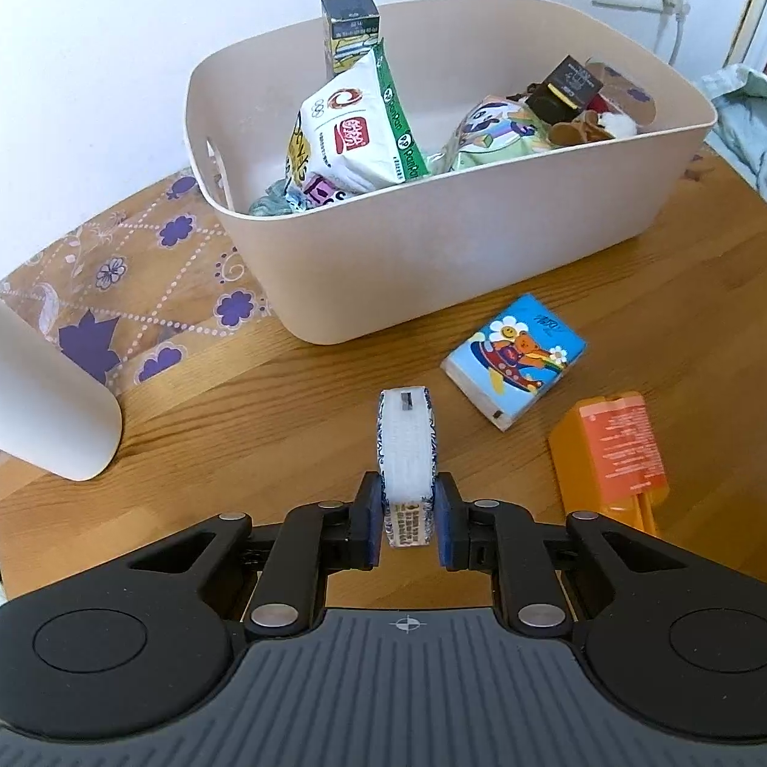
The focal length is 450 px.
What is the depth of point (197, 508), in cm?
23.7
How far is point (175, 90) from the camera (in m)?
0.285
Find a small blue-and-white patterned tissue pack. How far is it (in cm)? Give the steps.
Location: (406, 445)
Edge pixels: (378, 467), (435, 467)
Size in pixels = 435 - 378 = 57 px
Physical size: about 1.7 cm
Depth = focal length * physical size / size in pixels = 450 * 1.7 / 57 = 13.4 cm
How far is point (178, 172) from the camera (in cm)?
35.2
